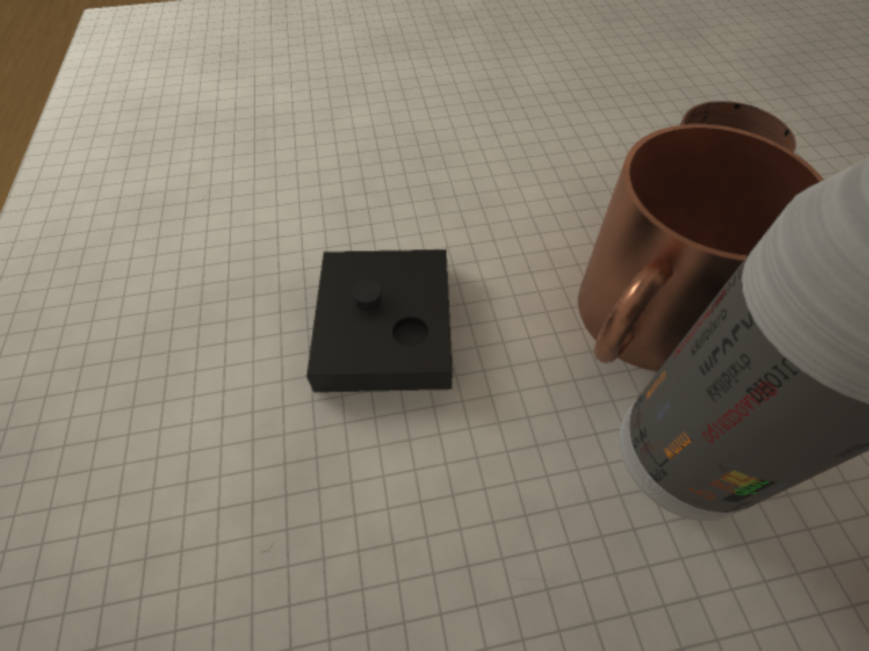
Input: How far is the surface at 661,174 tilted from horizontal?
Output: 89°
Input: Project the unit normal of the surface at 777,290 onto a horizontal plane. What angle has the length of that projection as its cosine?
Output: 0°
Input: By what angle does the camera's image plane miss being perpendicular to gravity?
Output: 34°
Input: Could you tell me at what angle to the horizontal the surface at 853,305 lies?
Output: 66°
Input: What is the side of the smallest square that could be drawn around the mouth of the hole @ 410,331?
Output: 1.7cm
